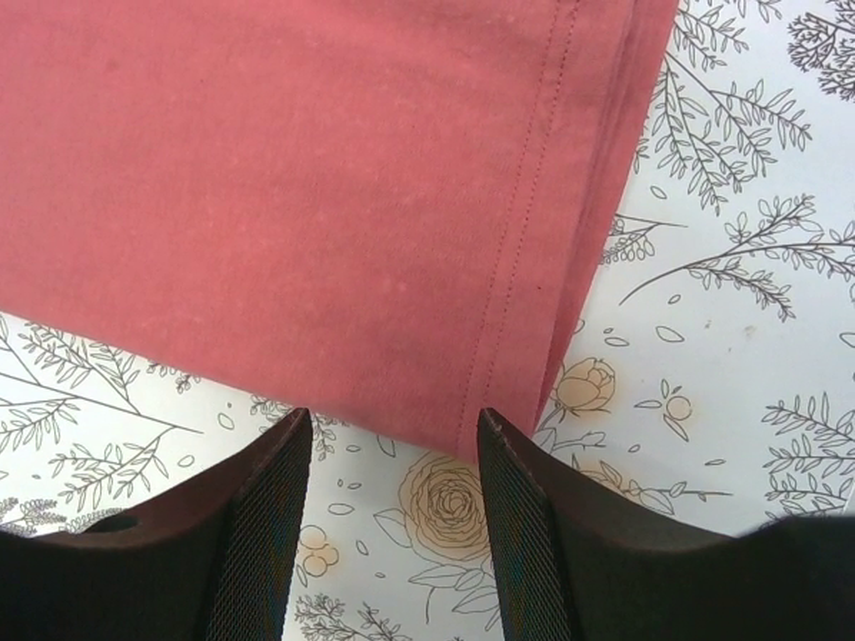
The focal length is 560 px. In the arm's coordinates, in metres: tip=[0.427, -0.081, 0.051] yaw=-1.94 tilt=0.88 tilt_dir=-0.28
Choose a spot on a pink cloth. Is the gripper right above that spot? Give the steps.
Pink cloth: at (332, 206)
Going straight down, the gripper lands at: (405, 408)
Gap right in the picture: about -0.025 m
Gap up in the picture: about 0.067 m
Picture right, in the arm's axes = (cos(yaw), sin(yaw)) = (cos(-1.94), sin(-1.94)) = (-0.361, -0.933)
Picture up, in the arm's axes = (-sin(yaw), cos(yaw)) = (0.933, -0.361)
Move = gap right * picture right + gap up * picture up = -0.025 * (-0.361, -0.933) + 0.067 * (0.933, -0.361) = (0.072, -0.001) m
New position = tip + move = (0.427, -0.081) + (0.072, -0.001) = (0.499, -0.082) m
Length of the move = sqrt(0.072^2 + (-0.001)^2) = 0.072 m
Lined up (within 0.02 m)? 0.072 >= 0.02, so no
